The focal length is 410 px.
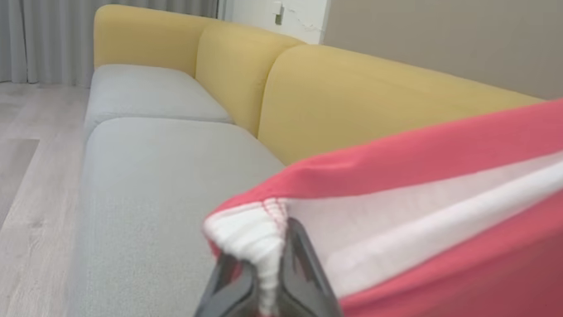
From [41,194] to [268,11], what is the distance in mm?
1517

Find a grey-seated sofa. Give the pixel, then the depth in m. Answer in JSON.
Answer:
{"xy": [149, 211], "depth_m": 0.773}

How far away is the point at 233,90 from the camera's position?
1.81 m

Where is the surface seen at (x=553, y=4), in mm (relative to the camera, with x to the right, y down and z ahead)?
(575, -325, 895)

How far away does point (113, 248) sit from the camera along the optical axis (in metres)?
0.66

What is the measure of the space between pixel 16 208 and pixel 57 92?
5.924ft

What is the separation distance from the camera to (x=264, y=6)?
2.40m

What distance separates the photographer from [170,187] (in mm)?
880

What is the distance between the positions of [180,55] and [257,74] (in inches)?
44.54

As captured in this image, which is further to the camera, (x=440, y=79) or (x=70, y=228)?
(x=70, y=228)

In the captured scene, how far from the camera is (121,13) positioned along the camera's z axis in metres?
2.43

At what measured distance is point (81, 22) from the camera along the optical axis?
3047 millimetres

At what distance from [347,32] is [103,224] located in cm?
123.2

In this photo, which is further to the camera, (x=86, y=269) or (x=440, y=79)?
(x=440, y=79)

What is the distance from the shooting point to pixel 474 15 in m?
1.08

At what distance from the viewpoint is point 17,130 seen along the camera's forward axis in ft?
6.73

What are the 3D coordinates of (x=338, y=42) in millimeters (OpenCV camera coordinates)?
(226, -462, 1686)

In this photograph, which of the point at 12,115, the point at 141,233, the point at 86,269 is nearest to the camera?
the point at 86,269
